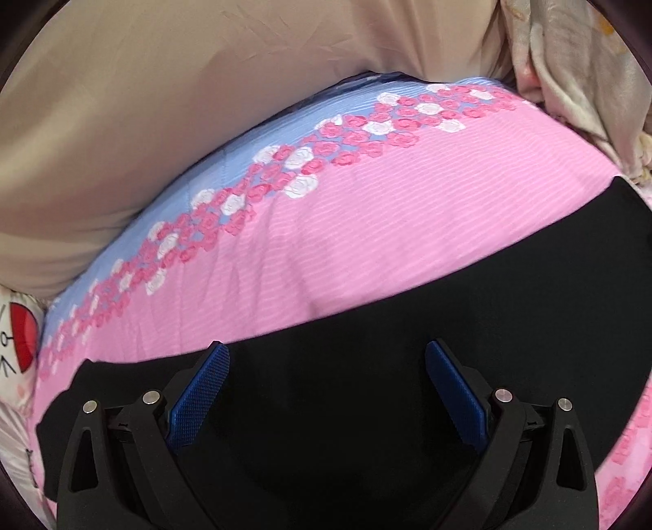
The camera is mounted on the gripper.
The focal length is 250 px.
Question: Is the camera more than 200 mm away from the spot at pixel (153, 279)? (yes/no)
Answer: Yes.

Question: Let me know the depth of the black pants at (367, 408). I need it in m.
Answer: It's roughly 0.105 m from the lens.

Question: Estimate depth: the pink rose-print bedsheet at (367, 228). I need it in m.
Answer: Estimated at 0.186 m.

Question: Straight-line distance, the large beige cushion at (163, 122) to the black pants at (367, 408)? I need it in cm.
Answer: approx 35.1 cm

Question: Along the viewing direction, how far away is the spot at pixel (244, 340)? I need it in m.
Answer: 0.162 m from the camera.

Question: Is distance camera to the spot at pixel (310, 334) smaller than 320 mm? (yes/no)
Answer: Yes.

